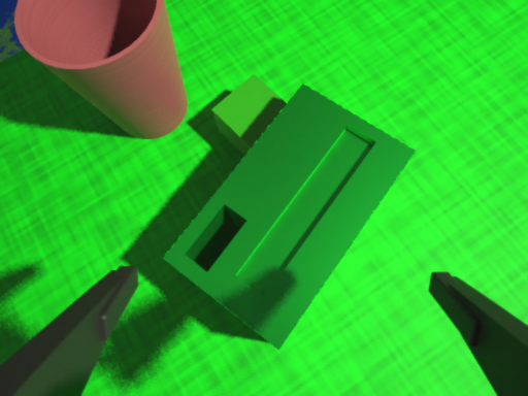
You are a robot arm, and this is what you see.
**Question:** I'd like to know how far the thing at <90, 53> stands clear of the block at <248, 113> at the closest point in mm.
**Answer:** 28

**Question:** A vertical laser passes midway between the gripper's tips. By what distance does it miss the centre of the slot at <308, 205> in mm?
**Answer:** 52

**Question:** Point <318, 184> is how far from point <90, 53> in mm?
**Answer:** 188

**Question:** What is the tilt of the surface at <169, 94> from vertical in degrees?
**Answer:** 7

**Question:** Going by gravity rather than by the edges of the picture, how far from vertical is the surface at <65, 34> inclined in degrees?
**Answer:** 7

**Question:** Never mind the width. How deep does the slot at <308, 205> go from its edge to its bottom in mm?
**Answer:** 5

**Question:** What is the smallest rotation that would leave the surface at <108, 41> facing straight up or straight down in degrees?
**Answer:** 83

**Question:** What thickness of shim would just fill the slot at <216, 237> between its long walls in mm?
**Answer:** 17

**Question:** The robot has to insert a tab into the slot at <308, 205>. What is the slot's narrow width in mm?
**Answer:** 20

